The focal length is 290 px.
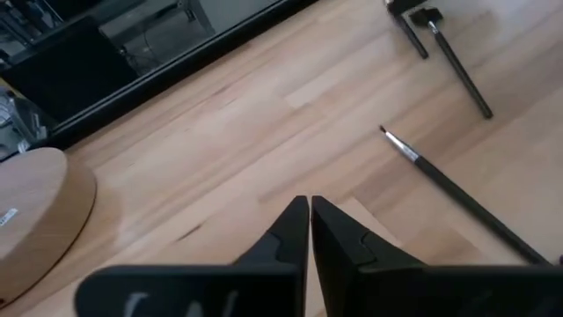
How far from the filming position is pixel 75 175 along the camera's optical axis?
24.0 cm

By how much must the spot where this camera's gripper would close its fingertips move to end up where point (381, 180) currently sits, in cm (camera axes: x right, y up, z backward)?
(5.2, 0.7, -7.2)

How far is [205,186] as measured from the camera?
8.71 inches

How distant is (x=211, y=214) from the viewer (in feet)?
0.664

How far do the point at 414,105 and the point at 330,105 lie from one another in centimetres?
6.5

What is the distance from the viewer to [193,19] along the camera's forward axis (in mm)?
2793

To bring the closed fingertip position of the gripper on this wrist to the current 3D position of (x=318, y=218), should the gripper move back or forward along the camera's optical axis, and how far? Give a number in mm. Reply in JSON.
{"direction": "back", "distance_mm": 23}

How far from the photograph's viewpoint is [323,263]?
85 mm

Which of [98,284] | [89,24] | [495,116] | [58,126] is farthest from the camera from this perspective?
[89,24]

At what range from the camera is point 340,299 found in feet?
0.229

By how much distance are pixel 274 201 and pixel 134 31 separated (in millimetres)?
3265

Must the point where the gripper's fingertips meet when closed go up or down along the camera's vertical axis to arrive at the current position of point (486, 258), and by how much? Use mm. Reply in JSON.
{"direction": "down", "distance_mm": 29}

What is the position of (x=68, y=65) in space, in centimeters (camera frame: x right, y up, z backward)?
(-137.8, 60.9, -180.2)

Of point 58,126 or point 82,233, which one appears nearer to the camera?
point 82,233

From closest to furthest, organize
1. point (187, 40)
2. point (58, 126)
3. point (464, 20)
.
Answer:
point (464, 20)
point (58, 126)
point (187, 40)

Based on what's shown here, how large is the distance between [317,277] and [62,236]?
0.196 meters

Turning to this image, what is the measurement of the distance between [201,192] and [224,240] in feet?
0.162

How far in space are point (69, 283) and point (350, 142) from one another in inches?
8.82

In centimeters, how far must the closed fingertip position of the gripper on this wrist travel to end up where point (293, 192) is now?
8.5

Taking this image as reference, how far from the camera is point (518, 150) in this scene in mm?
168

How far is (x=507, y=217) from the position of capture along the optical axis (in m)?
0.147

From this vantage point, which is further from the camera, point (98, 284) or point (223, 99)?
point (223, 99)

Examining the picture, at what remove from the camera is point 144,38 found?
2.846 meters

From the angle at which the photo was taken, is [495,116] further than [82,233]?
No

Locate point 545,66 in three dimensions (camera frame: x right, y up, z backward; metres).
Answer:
(0.186, 0.067, -0.200)

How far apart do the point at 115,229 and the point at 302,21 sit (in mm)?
296

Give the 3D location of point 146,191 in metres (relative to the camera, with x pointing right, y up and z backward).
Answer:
(-0.114, -0.025, -0.236)
